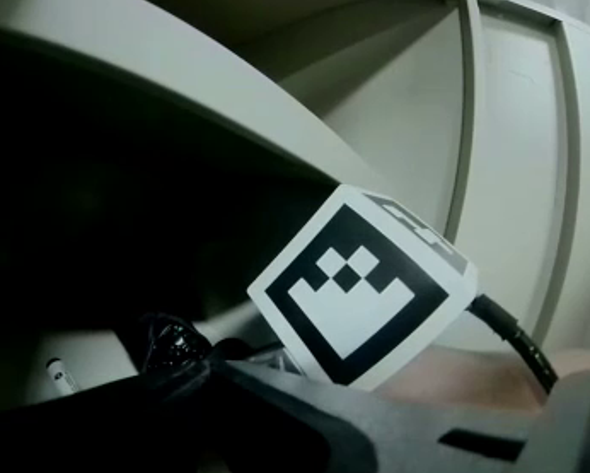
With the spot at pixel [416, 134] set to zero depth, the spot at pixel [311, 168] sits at -109 millimetres.
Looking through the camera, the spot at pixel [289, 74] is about 319 millimetres away.
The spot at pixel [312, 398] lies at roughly 72 millimetres from the camera.
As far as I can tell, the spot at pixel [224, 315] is 336 millimetres from the camera.
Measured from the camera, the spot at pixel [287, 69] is 321 millimetres away.
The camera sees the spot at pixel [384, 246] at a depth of 95 millimetres.
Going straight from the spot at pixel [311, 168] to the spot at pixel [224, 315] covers 277 millimetres.
